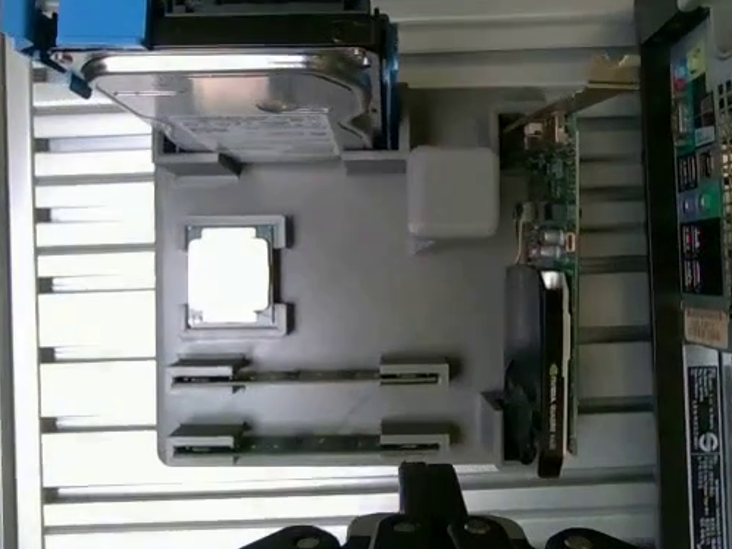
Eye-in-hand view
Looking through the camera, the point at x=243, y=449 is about 30.4 cm away.
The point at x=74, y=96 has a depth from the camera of 33.2 cm.
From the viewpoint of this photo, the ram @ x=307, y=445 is 30.9 cm away.
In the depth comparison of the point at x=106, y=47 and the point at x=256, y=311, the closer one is the point at x=106, y=47.
